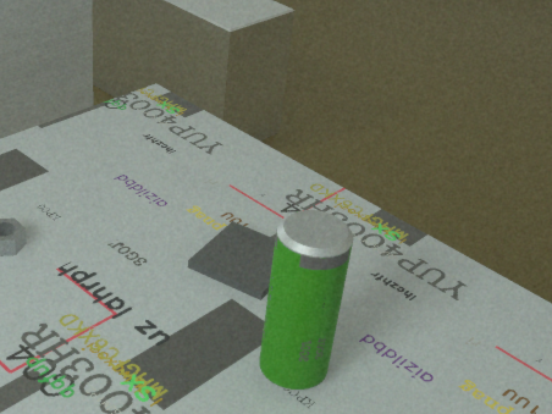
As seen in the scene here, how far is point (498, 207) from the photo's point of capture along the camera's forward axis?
6.738ft

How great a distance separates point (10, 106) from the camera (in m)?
1.089

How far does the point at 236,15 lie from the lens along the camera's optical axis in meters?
1.980

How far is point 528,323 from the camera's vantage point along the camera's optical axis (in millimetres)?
771

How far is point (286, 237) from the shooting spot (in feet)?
1.996

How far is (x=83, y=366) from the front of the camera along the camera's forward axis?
2.201 ft

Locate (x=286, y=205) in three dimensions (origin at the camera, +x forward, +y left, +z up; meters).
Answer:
(0.880, -0.010, 0.001)

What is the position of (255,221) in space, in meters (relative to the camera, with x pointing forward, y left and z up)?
(0.852, 0.019, -0.014)

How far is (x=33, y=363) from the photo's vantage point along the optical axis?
26.31 inches

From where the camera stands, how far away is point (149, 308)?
734 millimetres

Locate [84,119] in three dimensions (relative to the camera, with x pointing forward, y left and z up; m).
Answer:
(0.978, 0.208, 0.095)

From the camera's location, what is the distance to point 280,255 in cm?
61.5
